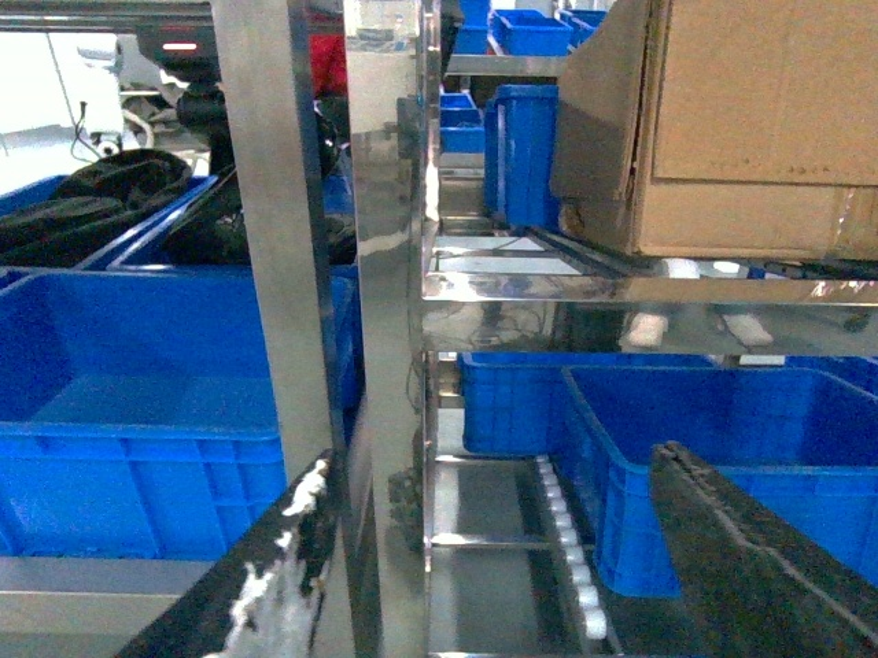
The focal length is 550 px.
The box @ (718, 137) sideways from the fingers: how far, in millimeters? Answer: right 171
How far ahead of your fingertips is the box @ (718, 137), counting only the way the gripper faces, in millimeters? Leave out the unit. Answer: 310
up or down, end-effector frame, gripper line to the box @ (718, 137), how far
Measure in millimeters. Answer: up 1
